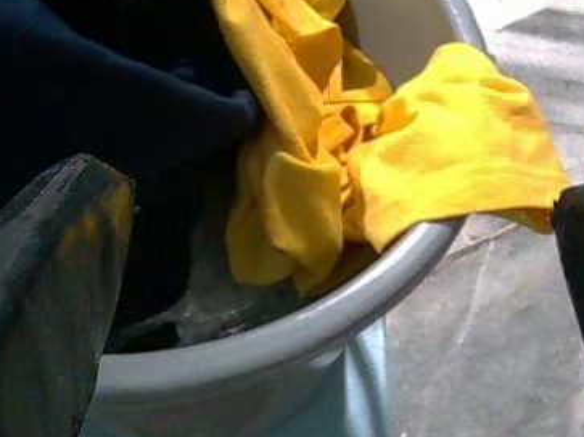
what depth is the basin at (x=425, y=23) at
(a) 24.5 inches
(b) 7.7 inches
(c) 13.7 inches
(c)
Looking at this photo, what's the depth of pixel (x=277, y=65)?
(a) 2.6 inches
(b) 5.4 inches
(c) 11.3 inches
(c)
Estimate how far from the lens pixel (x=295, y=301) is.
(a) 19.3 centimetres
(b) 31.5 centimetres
(b)
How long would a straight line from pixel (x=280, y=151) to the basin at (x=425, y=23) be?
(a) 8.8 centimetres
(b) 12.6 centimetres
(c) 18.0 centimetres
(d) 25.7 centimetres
(b)
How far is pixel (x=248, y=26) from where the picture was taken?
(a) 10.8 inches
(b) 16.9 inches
(a)
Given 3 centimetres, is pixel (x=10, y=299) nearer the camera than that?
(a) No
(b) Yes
(a)
